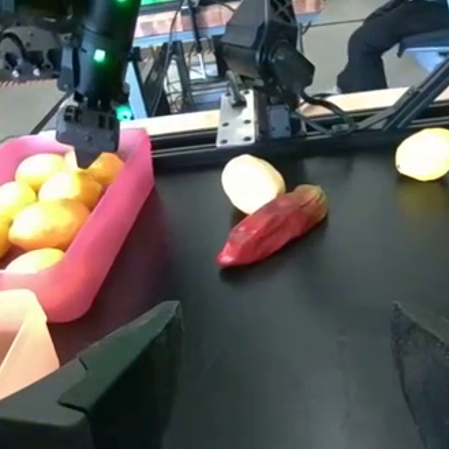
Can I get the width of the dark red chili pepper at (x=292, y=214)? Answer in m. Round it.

About 0.04 metres.

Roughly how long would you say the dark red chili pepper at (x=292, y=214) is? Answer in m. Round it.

Best guess, 0.12 metres.

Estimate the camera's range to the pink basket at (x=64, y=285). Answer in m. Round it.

It's about 0.35 metres away.

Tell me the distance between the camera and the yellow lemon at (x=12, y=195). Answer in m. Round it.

0.47 metres.

